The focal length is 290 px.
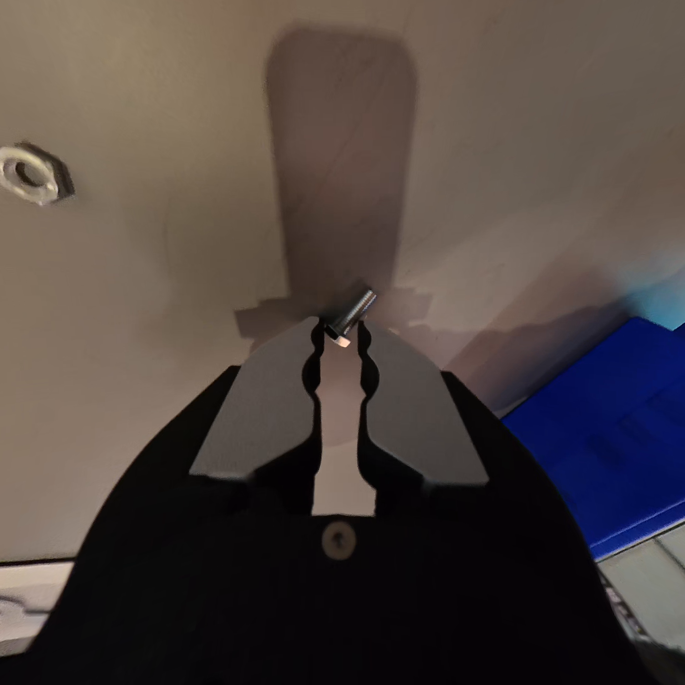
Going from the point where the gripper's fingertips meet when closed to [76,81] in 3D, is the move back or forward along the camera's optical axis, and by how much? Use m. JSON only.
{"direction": "back", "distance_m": 0.068}

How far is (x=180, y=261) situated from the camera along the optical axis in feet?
0.36

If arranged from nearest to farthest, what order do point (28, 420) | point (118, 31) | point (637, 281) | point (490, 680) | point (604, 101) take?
point (490, 680)
point (118, 31)
point (604, 101)
point (28, 420)
point (637, 281)

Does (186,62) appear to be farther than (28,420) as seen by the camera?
No

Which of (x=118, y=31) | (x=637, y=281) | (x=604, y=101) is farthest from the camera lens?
(x=637, y=281)

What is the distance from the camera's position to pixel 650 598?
3.17 m

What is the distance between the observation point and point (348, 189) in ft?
0.36

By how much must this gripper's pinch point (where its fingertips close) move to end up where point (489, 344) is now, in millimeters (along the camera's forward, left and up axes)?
(52, -101, -11)

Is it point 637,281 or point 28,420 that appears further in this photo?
point 637,281

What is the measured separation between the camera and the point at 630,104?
0.12 meters

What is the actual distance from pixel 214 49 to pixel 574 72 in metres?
0.13

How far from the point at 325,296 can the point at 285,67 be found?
0.262ft

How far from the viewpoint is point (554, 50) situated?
0.10 metres

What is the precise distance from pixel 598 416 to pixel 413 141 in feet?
0.75

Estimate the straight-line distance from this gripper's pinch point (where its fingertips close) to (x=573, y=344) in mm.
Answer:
198

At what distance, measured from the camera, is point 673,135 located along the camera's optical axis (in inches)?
5.25

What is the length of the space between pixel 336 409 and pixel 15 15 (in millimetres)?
190

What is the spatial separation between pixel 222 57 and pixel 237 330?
94mm

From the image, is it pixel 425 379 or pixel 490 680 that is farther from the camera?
pixel 425 379

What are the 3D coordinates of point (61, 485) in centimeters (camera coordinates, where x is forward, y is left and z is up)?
(16.9, 16.5, -8.4)

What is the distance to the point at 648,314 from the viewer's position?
227 mm

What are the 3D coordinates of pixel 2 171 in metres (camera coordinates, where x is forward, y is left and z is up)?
(0.080, 0.095, 0.048)

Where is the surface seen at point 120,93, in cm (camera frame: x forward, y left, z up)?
(7.9, 6.1, 6.9)

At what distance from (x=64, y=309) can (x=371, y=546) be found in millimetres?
135

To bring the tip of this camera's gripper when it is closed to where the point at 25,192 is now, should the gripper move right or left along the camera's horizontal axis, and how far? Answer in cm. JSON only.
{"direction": "left", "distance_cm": 9.2}

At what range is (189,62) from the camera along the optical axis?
3.13 inches

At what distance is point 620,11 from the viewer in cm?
9.8
